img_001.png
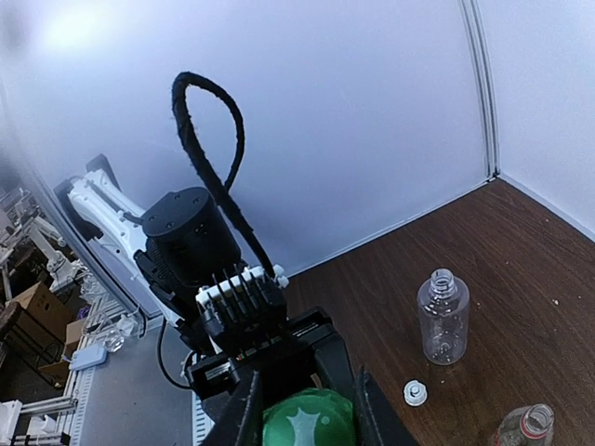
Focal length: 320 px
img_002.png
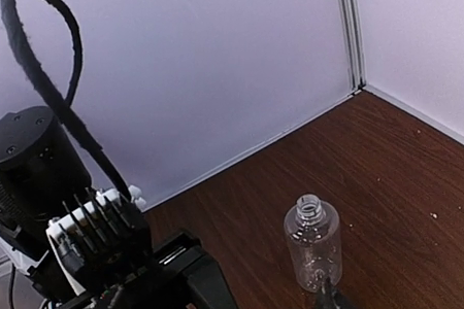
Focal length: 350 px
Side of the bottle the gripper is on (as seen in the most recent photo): left
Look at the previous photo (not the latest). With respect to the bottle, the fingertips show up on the left side of the frame.
